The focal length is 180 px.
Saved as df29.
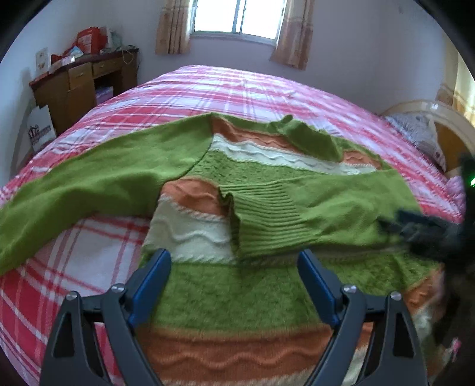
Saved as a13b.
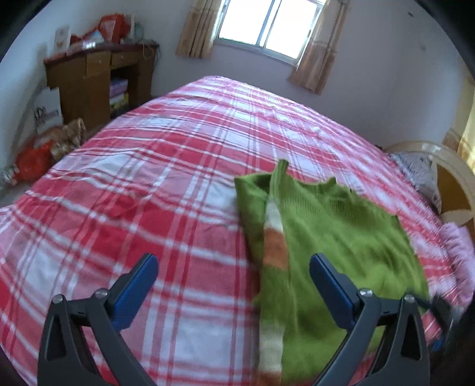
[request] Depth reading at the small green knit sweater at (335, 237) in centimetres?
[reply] 22.6cm
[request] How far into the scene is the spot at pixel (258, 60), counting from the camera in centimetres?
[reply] 148.6cm
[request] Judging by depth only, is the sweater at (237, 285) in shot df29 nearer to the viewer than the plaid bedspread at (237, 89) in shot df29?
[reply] Yes
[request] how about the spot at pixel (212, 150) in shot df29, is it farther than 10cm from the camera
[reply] Yes
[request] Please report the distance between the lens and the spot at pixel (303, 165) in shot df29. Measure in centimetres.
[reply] 22.8cm
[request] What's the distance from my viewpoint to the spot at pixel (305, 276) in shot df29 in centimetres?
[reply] 9.6cm
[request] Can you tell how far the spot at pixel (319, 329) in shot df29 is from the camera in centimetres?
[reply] 9.2cm
